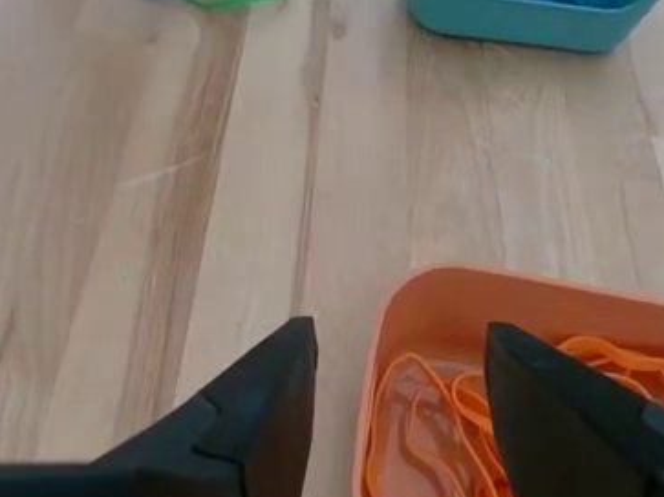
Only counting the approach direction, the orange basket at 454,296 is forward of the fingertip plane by 10 cm.
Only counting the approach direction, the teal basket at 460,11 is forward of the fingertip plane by 26 cm.
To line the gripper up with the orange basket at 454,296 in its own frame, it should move 3 cm right and 4 cm down.
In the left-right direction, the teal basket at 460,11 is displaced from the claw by 5 cm right.
